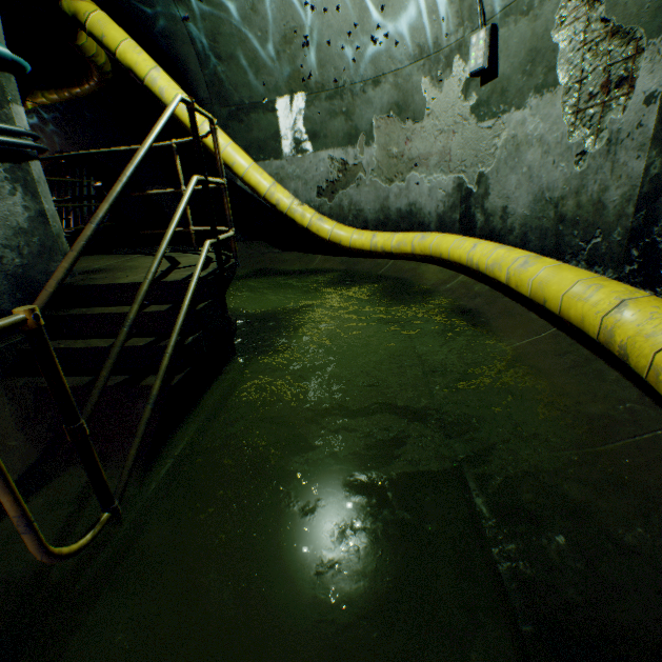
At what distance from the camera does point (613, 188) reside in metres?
2.61

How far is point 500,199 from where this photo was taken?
4.19m

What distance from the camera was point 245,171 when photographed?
604 centimetres

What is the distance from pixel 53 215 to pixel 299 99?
16.3 feet

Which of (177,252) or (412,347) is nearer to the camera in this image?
(412,347)

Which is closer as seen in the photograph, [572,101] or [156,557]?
[156,557]

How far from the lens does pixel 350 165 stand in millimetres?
6305

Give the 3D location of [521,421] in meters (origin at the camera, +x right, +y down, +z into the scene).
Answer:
(1.18, 0.56, 2.08)

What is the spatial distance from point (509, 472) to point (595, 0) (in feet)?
11.9

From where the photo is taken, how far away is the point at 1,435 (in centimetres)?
201

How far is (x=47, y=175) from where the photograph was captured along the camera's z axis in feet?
39.5

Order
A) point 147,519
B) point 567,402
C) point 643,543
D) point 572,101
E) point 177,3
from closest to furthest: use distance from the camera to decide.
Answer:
point 643,543, point 147,519, point 567,402, point 572,101, point 177,3

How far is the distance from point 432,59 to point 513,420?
5.04 metres

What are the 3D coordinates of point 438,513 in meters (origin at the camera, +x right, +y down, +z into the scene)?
(0.55, 0.93, 1.71)

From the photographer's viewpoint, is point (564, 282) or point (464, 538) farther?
point (564, 282)

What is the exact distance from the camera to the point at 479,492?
1659 mm

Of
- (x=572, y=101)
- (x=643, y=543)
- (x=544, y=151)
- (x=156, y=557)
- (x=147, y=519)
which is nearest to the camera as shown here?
(x=643, y=543)

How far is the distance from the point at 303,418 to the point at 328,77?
5.98 m

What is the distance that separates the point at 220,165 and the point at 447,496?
3.29 metres

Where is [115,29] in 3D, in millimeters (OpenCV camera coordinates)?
(-3263, -4554, 5130)

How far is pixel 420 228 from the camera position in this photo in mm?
5766

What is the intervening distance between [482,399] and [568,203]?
218 centimetres

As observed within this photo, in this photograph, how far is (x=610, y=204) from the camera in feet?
8.67
